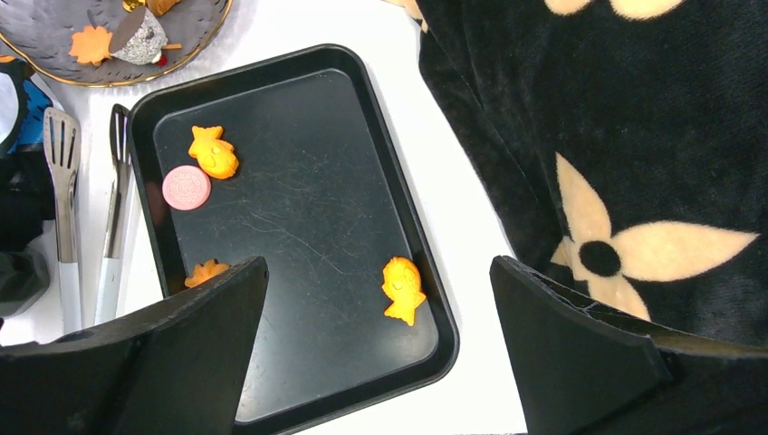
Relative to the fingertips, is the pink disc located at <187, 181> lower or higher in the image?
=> higher
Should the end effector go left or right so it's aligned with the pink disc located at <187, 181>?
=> left
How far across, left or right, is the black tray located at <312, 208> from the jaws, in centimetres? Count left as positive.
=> 6.7
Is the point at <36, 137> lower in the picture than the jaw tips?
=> no
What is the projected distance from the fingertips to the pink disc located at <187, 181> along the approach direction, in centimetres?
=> 18.8
